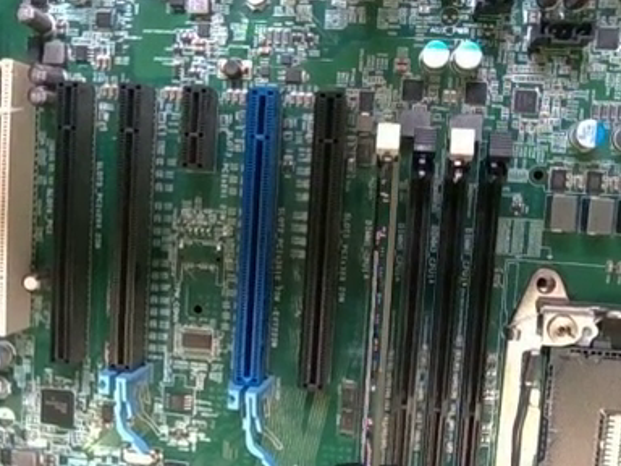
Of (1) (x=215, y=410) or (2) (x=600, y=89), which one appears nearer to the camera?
(2) (x=600, y=89)

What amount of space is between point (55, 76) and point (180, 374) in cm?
10.3

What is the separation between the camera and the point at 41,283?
0.20 m

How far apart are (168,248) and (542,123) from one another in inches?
4.82

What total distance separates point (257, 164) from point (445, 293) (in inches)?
2.72

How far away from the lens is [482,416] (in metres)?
0.20

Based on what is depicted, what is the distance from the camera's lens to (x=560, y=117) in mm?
188

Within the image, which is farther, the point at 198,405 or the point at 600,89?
the point at 198,405

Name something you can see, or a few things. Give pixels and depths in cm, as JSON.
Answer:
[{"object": "ram", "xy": [379, 335], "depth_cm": 19.7}, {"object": "white latch", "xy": [388, 141], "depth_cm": 17.7}]

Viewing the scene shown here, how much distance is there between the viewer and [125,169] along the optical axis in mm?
199

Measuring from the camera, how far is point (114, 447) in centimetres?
21.3

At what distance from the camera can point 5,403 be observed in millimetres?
218

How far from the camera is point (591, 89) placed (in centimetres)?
18.7

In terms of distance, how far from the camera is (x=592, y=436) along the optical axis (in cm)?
19.0

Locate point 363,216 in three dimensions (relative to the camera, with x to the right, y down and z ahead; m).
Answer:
(0.016, -0.005, 0.197)

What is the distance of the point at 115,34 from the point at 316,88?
2.65 inches

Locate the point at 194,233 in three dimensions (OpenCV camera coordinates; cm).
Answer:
(-3.7, 0.0, 20.6)
